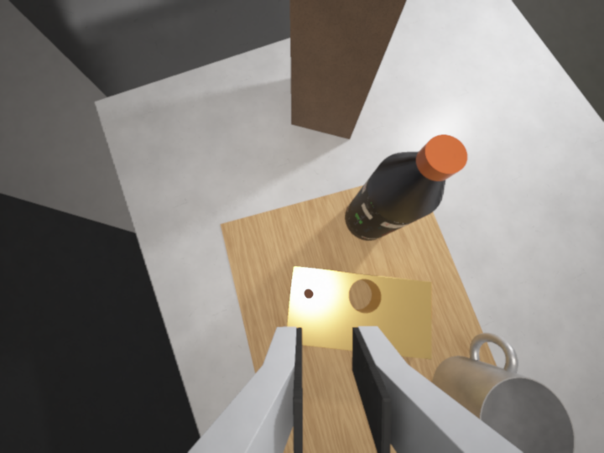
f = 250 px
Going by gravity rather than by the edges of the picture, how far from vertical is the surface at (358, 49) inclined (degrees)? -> 0 deg
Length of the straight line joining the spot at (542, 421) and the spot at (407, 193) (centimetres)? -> 28.0 cm
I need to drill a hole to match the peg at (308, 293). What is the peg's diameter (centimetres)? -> 1.1 cm
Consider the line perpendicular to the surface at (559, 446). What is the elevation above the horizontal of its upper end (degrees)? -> 2 deg
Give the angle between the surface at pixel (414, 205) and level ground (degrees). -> 62 deg
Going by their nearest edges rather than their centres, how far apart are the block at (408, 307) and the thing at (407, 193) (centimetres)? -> 4.8 cm
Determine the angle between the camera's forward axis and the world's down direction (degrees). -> 12 deg
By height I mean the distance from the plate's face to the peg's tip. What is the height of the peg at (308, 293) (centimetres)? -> 1.2 cm
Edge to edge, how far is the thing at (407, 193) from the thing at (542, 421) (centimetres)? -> 15.4 cm
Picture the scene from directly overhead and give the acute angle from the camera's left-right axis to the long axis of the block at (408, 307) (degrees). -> 6 deg
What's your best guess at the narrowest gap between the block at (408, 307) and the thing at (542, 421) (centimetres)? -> 2.9 cm
